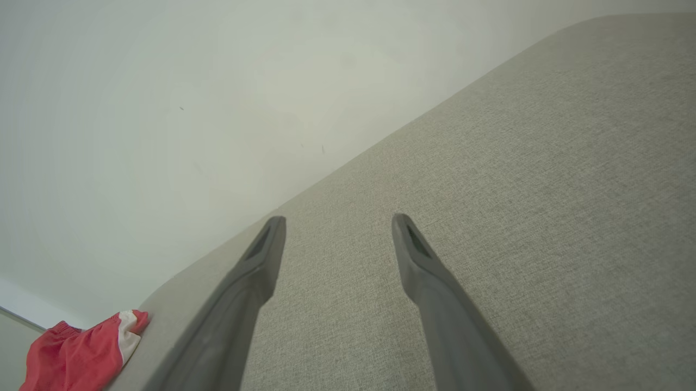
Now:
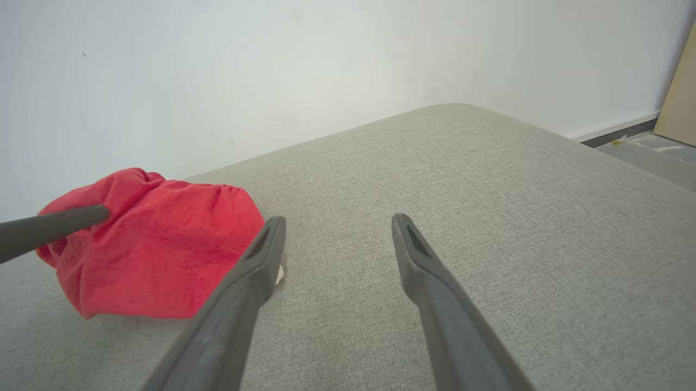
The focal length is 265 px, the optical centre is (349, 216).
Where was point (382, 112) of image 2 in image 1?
[479, 65]
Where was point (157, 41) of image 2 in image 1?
[237, 77]
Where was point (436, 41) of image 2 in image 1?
out of view
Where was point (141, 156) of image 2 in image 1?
[251, 186]
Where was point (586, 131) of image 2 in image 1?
out of view
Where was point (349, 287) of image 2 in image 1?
[555, 326]
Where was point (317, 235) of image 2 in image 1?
[472, 251]
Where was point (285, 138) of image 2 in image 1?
[374, 131]
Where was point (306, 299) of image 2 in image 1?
hidden
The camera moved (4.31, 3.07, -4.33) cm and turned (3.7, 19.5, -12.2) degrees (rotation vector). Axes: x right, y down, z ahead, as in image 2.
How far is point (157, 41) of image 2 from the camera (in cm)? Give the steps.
Match in image 1: (237, 77)
Lens distortion: too large to triangulate
Estimated depth ≈ 50.8 cm
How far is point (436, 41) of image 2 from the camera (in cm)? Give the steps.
Match in image 1: out of view, so can't triangulate
Estimated depth ≈ 59.7 cm
